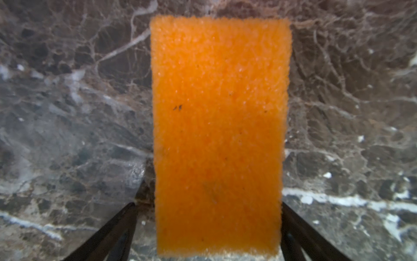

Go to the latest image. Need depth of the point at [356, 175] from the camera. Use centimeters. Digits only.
10.0

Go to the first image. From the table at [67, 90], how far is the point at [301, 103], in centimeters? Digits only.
14.8

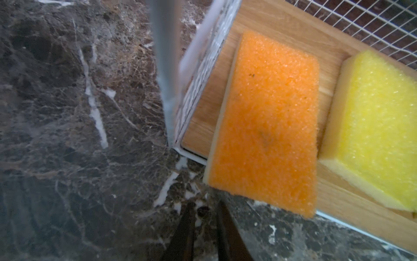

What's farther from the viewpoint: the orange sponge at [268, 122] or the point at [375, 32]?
point at [375, 32]

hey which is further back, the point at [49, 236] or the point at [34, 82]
point at [34, 82]

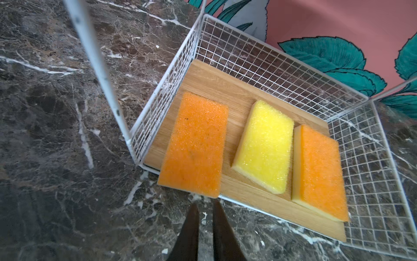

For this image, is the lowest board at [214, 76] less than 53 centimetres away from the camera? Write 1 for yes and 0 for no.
1

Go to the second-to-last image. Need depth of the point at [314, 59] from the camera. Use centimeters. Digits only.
12.3

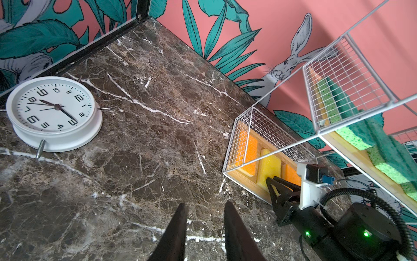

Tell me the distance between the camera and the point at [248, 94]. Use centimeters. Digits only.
66.7

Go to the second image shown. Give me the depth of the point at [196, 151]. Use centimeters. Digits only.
10.6

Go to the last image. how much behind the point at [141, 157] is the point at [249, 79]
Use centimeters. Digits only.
30.6

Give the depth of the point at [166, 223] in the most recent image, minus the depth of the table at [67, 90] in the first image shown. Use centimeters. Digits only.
19.2

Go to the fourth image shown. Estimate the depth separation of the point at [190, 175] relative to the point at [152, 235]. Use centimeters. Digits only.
8.2

